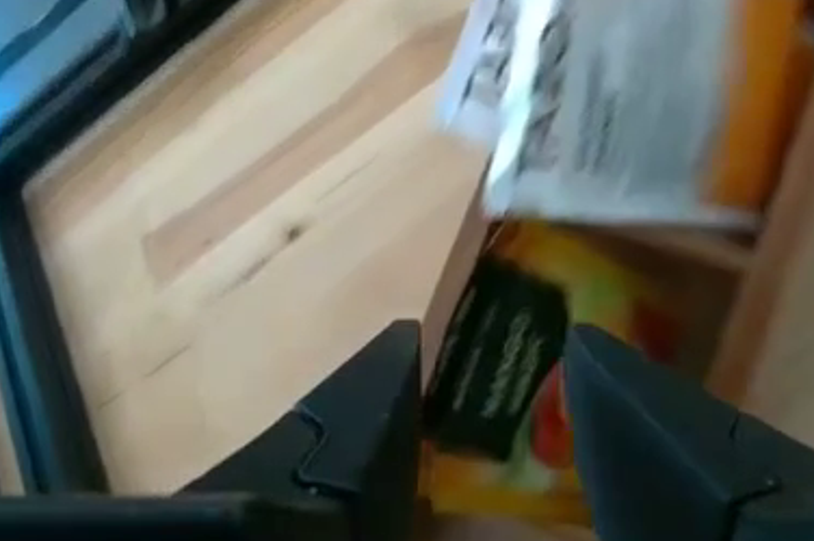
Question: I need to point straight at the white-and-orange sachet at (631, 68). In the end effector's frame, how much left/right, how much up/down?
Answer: 3.2 centimeters right; 3.8 centimeters up.

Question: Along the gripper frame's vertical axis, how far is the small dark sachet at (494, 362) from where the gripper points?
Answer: 2.7 centimeters down.

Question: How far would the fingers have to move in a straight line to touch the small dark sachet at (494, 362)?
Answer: Approximately 5.3 centimeters.

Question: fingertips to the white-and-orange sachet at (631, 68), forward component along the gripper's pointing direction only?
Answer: Approximately 6.2 centimeters.

